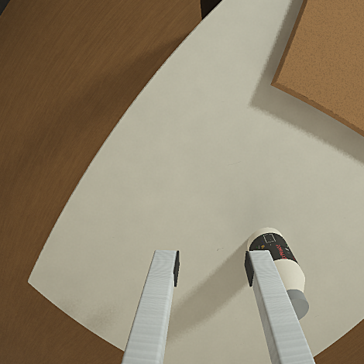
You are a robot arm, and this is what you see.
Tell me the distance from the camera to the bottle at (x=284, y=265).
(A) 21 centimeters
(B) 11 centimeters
A

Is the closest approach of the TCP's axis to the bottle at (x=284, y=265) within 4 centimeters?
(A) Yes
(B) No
B

